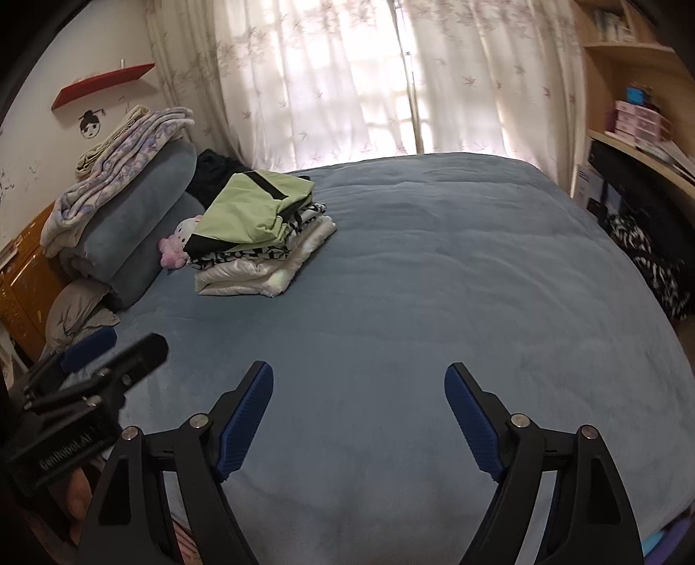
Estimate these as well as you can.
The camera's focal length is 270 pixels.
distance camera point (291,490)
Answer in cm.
The depth is 24.5 centimetres.

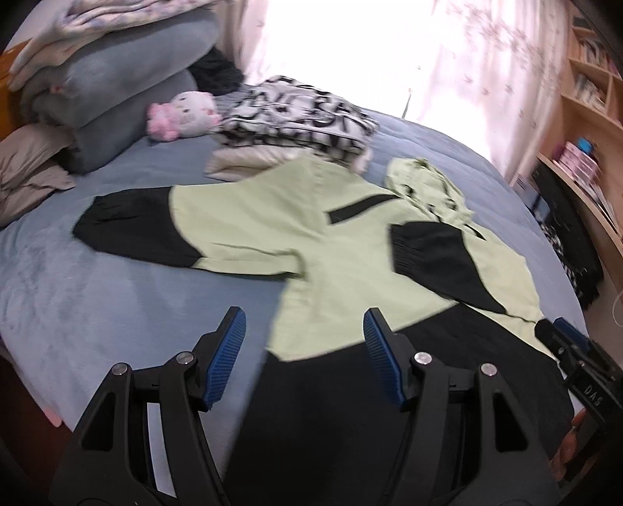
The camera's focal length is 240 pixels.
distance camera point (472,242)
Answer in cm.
The depth is 48.3 centimetres.

